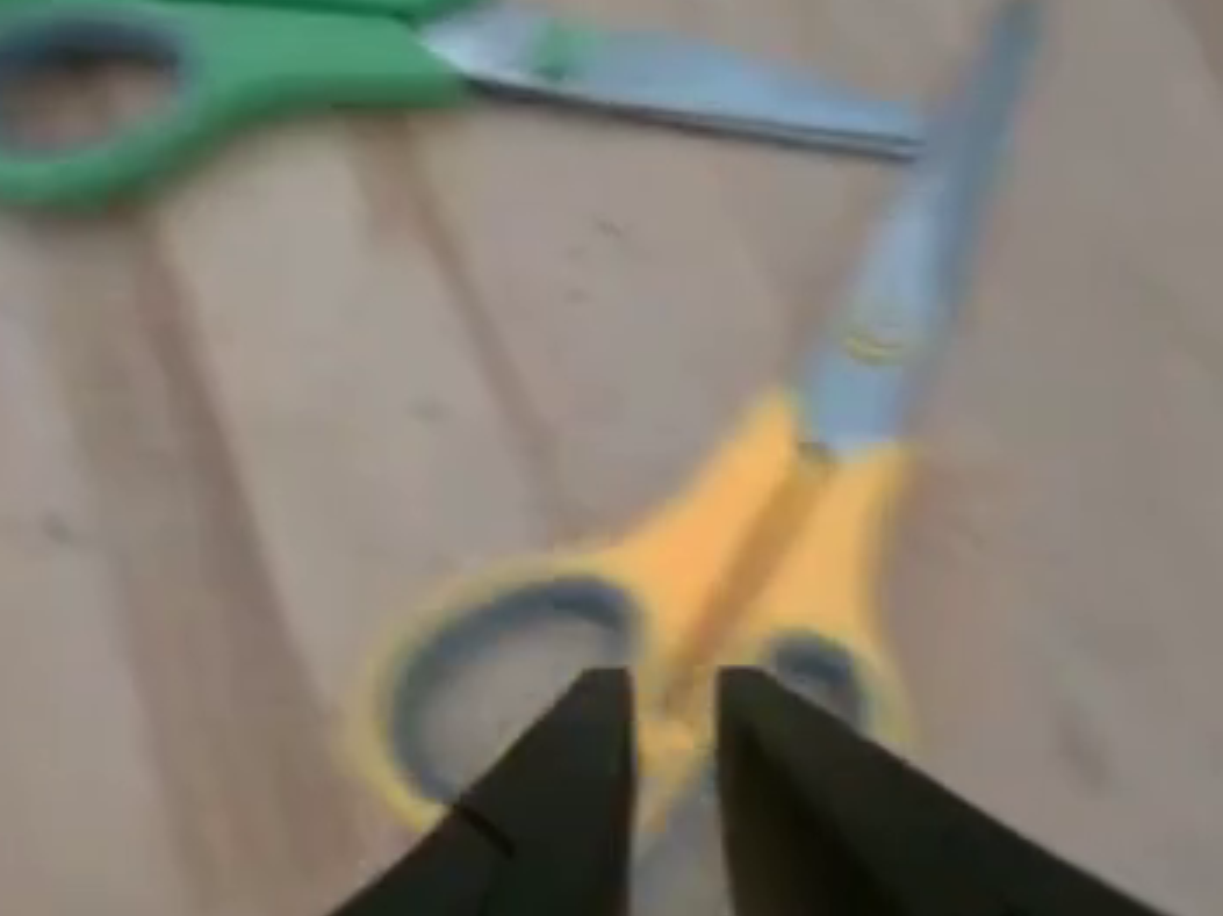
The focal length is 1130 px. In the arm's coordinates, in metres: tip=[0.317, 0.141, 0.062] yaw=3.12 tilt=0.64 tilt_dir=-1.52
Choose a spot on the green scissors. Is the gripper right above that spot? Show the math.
Green scissors: pixel (301, 19)
Going straight down, the gripper lands at: (650, 758)
Offset right in the image ≈ -0.058 m
Offset up in the image ≈ 0.124 m
Image right, in the arm's axes = (cos(yaw), sin(yaw)) = (cos(3.12), sin(3.12)) = (-1.000, 0.022)
Image up, in the arm's axes = (-sin(yaw), cos(yaw)) = (-0.022, -1.000)
Move = offset right × image right + offset up × image up = -0.058 × (-1.000, 0.022) + 0.124 × (-0.022, -1.000) = (0.055, -0.125) m
New position = tip + move = (0.317, 0.141) + (0.055, -0.125) = (0.372, 0.016) m
Length of the move = √(0.055² + (-0.125)²) = 0.137 m
Lined up (within 0.02 m)? 0.137 ≥ 0.02, so no
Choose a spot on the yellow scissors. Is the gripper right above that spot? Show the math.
Yellow scissors: pixel (729, 583)
Going straight down, the gripper lands at: (650, 758)
Offset right in the image ≈ 0.012 m
Offset up in the image ≈ 0.026 m
Image right, in the arm's axes = (cos(yaw), sin(yaw)) = (cos(3.12), sin(3.12)) = (-1.000, 0.022)
Image up, in the arm's axes = (-sin(yaw), cos(yaw)) = (-0.022, -1.000)
Move = offset right × image right + offset up × image up = 0.012 × (-1.000, 0.022) + 0.026 × (-0.022, -1.000) = (-0.013, -0.026) m
New position = tip + move = (0.317, 0.141) + (-0.013, -0.026) = (0.304, 0.115) m
Length of the move = √((-0.013)² + (-0.026)²) = 0.029 m
Lined up (within 0.02 m)? 0.029 ≥ 0.02, so no
